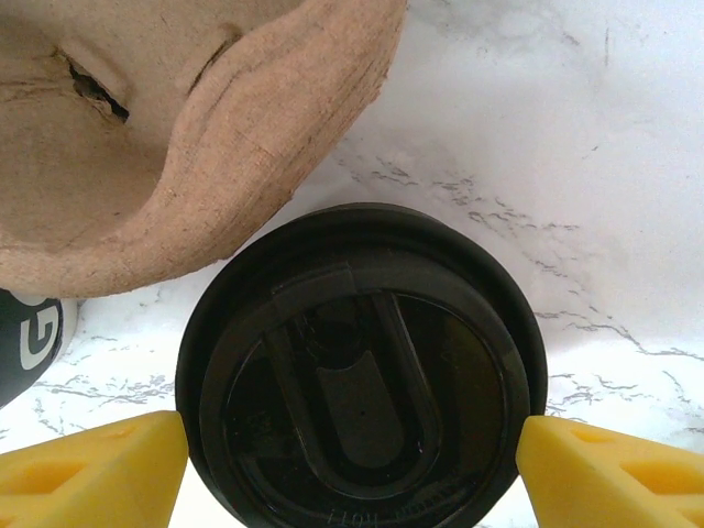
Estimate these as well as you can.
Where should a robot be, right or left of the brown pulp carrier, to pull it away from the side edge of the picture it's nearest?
right
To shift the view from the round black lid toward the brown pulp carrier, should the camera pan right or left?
left
